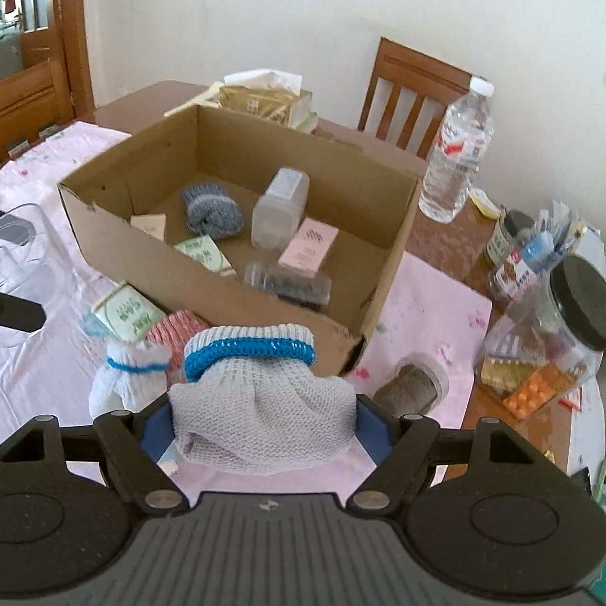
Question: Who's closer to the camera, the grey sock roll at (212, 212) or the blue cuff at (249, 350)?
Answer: The blue cuff

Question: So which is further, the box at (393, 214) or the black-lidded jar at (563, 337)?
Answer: The box

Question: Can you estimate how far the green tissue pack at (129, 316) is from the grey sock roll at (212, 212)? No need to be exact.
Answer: Roughly 0.14 meters

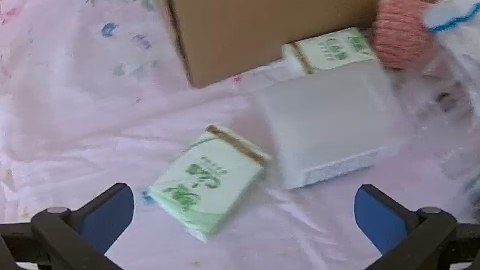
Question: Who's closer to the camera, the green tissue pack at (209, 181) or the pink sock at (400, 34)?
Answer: The green tissue pack

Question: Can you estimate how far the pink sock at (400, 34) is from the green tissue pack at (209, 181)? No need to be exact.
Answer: Roughly 0.18 meters

